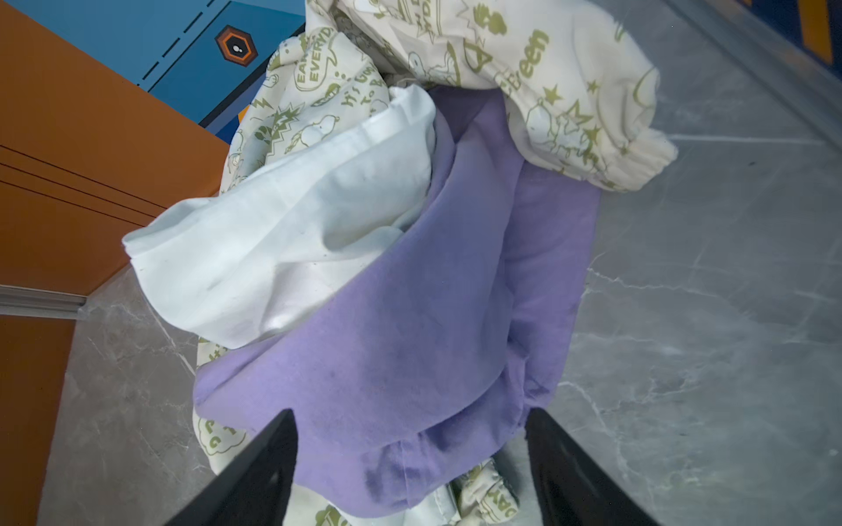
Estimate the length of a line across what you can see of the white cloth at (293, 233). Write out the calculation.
True size ≈ 16.2 cm
Edges: (154, 308), (430, 160)
Size in pixels = √((430 − 154)² + (308 − 160)²) = 313 px
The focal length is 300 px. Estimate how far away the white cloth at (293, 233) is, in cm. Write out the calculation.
Distance from the camera = focal length × true size / size in pixels = 300 × 16.2 / 313 = 15.5 cm
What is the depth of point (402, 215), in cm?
17.2
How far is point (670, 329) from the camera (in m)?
0.199
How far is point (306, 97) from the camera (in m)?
0.259
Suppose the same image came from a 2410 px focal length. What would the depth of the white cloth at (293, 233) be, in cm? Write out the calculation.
Distance from the camera = focal length × true size / size in pixels = 2410 × 16.2 / 313 = 124.7 cm
